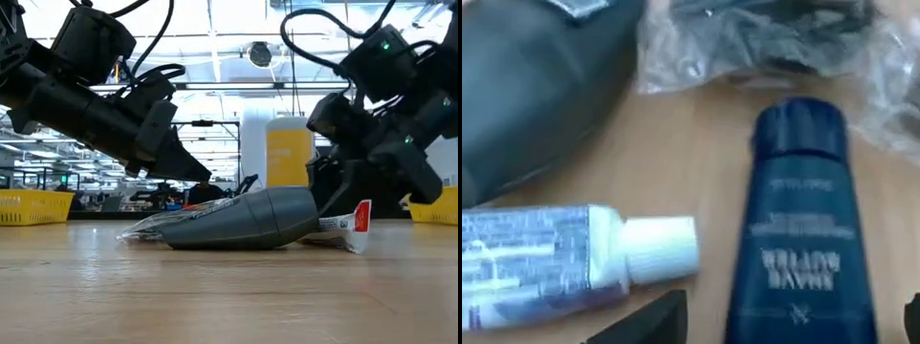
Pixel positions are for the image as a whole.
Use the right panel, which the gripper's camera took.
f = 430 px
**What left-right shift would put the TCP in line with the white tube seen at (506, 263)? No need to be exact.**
Best guess: 7cm left.

